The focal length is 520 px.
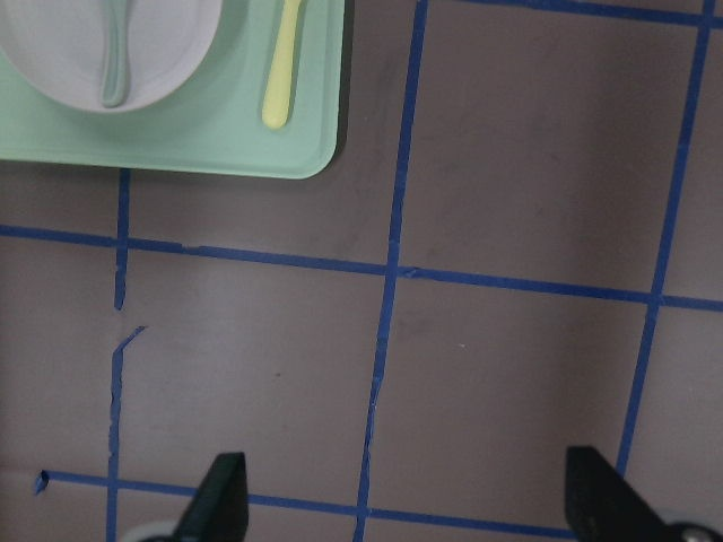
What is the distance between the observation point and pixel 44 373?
49.6 cm

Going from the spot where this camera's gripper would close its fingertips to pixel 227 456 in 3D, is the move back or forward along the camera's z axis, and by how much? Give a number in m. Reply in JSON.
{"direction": "back", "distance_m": 0.020}

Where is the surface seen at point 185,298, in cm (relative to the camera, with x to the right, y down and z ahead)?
(-16.3, 2.4, 48.1)

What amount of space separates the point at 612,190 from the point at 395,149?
0.629ft

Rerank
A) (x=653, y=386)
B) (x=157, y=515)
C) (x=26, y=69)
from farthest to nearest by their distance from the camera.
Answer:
(x=157, y=515) > (x=653, y=386) > (x=26, y=69)

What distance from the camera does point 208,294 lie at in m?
0.48

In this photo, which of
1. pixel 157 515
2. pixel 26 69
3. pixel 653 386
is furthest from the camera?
pixel 157 515

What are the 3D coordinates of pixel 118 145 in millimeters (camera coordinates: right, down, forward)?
(-215, -112, 460)

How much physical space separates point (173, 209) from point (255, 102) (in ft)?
0.40

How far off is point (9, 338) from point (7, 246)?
0.09m

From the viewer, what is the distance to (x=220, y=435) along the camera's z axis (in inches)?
19.72

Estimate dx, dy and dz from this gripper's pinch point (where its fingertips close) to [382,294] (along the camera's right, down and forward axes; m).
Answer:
(0.005, -0.039, 0.315)

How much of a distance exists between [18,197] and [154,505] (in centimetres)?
31.8

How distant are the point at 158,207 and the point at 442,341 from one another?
28.3cm

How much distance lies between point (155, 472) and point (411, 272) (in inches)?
12.42

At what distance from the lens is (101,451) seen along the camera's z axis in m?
0.51

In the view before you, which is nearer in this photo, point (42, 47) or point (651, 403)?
point (42, 47)

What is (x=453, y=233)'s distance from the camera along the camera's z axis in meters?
0.47

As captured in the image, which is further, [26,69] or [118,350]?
[118,350]

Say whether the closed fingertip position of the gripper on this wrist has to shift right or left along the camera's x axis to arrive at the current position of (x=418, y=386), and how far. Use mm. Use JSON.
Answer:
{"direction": "right", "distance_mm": 39}

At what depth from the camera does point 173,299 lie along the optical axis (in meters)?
0.48

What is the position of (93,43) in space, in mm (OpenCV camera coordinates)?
(-231, -197, 447)

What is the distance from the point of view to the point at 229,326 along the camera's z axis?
484 mm

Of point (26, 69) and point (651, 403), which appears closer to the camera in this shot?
point (26, 69)

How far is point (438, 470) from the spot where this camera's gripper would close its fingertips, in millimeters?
369

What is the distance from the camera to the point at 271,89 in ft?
1.46

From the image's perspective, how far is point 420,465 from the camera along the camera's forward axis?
500 mm
